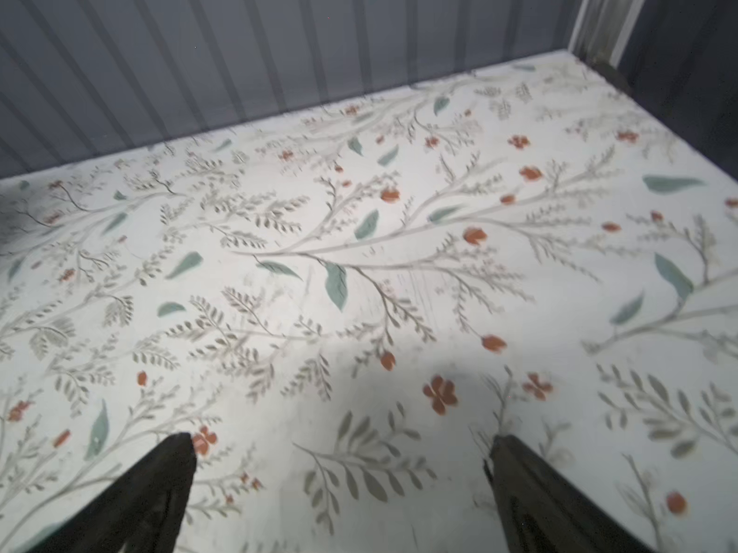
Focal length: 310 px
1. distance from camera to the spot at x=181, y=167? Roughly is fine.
34 cm
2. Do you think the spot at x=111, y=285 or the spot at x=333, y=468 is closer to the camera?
The spot at x=333, y=468
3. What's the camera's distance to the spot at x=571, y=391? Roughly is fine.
16 cm
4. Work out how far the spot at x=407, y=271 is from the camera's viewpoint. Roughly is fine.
21 cm
